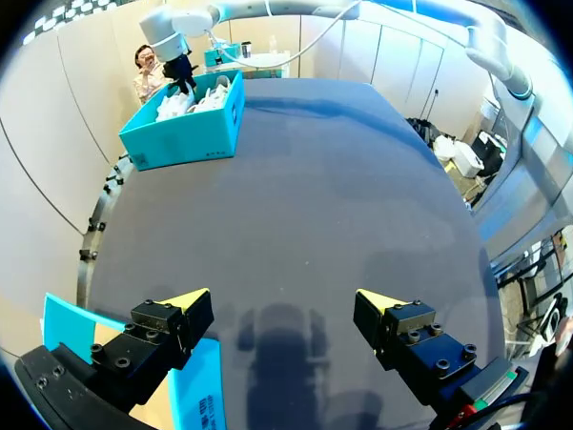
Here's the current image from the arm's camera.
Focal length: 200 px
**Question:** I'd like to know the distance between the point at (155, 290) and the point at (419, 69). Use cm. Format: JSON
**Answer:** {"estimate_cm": 271.6}

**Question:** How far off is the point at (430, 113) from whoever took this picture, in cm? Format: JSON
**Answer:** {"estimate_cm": 182.4}

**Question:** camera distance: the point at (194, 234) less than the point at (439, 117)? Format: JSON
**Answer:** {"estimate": true}

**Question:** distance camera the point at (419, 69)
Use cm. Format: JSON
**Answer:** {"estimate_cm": 142.1}

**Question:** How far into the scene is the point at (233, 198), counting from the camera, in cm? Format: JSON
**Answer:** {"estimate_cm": 40.6}

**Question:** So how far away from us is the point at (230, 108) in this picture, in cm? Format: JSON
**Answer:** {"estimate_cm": 43.1}

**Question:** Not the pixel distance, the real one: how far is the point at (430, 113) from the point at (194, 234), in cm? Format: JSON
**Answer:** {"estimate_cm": 280.5}

